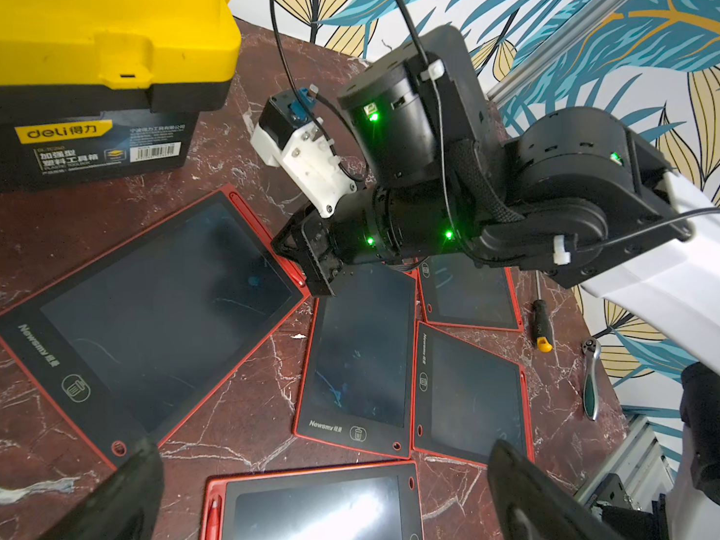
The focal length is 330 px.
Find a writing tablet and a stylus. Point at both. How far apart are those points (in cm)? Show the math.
Writing tablet: at (135, 334), depth ~ 26.8 cm
Stylus: at (214, 515), depth ~ 25.6 cm
Gap in the image plane ~ 14.7 cm
Depth gap = 26.8 - 25.6 = 1.2 cm
Distance = sqrt(gap in the image plane**2 + depth gap**2) = sqrt(14.7**2 + 1.2**2) = 14.7 cm
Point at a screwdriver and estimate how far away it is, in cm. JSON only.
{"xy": [542, 318], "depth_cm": 55.9}
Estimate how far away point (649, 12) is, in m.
0.599
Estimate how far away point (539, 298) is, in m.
0.593
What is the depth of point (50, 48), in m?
0.159
